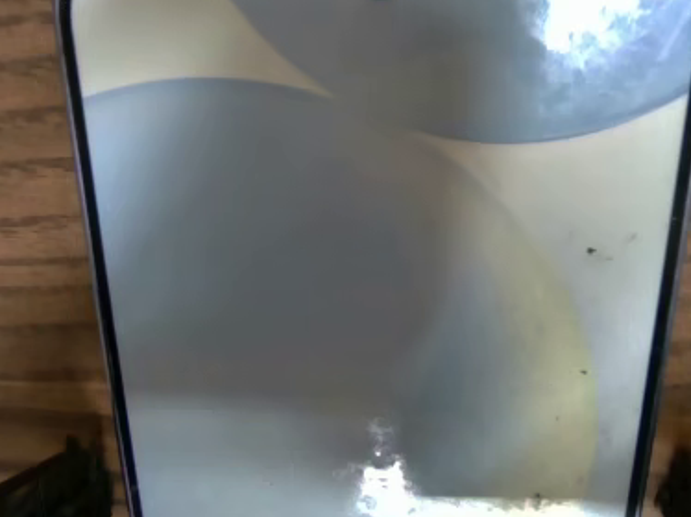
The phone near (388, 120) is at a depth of 8 cm.
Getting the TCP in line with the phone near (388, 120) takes 0 cm right and 5 cm up.
